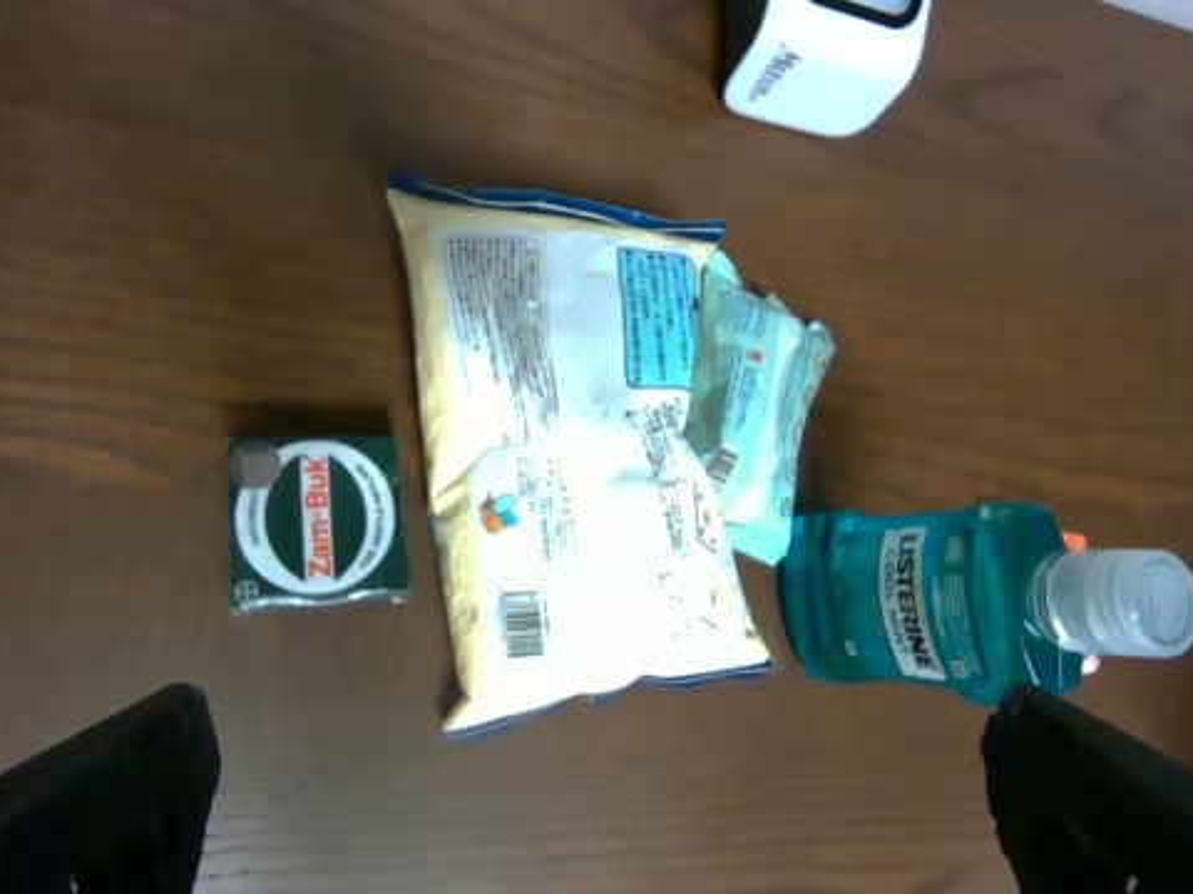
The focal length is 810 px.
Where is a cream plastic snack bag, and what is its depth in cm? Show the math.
Position in the image: (577, 522)
Edges: (553, 196), (607, 692)
Span in pixels = √((607 − 553)² + (692 − 196)²) = 499 px
Physical span ≈ 19.4 cm
Depth = focal length × physical span ÷ span in pixels = 810 × 19.4 ÷ 499 = 31.5 cm
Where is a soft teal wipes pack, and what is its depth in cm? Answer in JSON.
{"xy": [766, 351], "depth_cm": 36.1}
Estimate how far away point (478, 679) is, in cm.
29.9
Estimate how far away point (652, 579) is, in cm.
30.3
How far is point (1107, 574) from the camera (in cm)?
23.1
